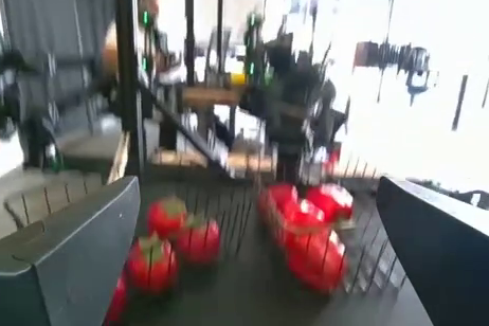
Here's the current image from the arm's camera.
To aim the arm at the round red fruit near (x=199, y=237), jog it 2.4 inches left and 10.2 inches down.
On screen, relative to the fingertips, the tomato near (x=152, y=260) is lower.
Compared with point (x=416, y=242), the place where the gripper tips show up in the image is higher.
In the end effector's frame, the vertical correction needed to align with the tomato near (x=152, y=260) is 9.9 inches down.
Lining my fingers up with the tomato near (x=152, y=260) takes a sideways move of 4.6 inches left.
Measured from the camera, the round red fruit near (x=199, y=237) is 19.7 inches away.
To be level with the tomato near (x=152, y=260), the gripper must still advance 10.3 inches.
